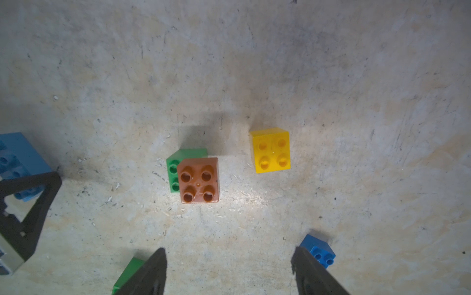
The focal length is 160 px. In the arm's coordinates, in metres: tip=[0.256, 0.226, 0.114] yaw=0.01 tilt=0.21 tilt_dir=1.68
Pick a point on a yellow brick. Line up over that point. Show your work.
Yellow brick: at (271, 150)
Where the gripper would land: (235, 179)
Offset right in the image ≈ 0.031 m
Offset up in the image ≈ 0.042 m
Image right, in the arm's axes = (cos(yaw), sin(yaw)) = (cos(0.01), sin(0.01)) = (1.000, 0.010)
Image up, in the arm's axes = (-sin(yaw), cos(yaw)) = (-0.010, 1.000)
Move = offset right × image right + offset up × image up = 0.031 × (1.000, 0.010) + 0.042 × (-0.010, 1.000) = (0.031, 0.042) m
Target = tip + move = (0.256, 0.226) + (0.031, 0.042) = (0.287, 0.268) m
Distance to move = √(0.031² + 0.042²) = 0.052 m
Lined up already (within 0.02 m)? 0.052 ≥ 0.02, so no
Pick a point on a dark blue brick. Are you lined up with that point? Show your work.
Dark blue brick: at (319, 251)
Where the gripper would land: (235, 179)
Offset right in the image ≈ 0.100 m
Offset up in the image ≈ -0.077 m
Image right, in the arm's axes = (cos(yaw), sin(yaw)) = (cos(0.01), sin(0.01)) = (1.000, 0.010)
Image up, in the arm's axes = (-sin(yaw), cos(yaw)) = (-0.010, 1.000)
Move = offset right × image right + offset up × image up = 0.100 × (1.000, 0.010) + (-0.077) × (-0.010, 1.000) = (0.101, -0.076) m
Target = tip + move = (0.256, 0.226) + (0.101, -0.076) = (0.357, 0.150) m
Distance to move = √(0.101² + (-0.076)²) = 0.126 m
Lined up (within 0.02 m)? 0.126 ≥ 0.02, so no
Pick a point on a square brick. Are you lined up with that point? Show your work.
Square brick: at (199, 180)
Where the gripper would land: (235, 179)
Offset right in the image ≈ -0.029 m
Offset up in the image ≈ 0.022 m
Image right, in the arm's axes = (cos(yaw), sin(yaw)) = (cos(0.01), sin(0.01)) = (1.000, 0.010)
Image up, in the arm's axes = (-sin(yaw), cos(yaw)) = (-0.010, 1.000)
Move = offset right × image right + offset up × image up = -0.029 × (1.000, 0.010) + 0.022 × (-0.010, 1.000) = (-0.029, 0.022) m
Target = tip + move = (0.256, 0.226) + (-0.029, 0.022) = (0.227, 0.248) m
Distance to move = √((-0.029)² + 0.022²) = 0.036 m
Lined up (within 0.02 m)? 0.036 ≥ 0.02, so no
